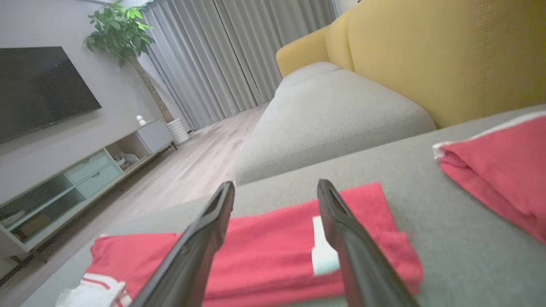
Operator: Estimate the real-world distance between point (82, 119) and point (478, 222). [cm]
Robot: 303.5 cm
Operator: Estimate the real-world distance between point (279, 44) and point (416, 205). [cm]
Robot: 349.7 cm
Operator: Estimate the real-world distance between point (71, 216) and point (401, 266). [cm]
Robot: 227.3 cm
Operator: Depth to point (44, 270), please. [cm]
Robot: 133.2 cm
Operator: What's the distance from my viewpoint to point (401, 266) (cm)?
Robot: 14.8 cm
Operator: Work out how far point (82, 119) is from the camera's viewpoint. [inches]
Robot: 85.4 in
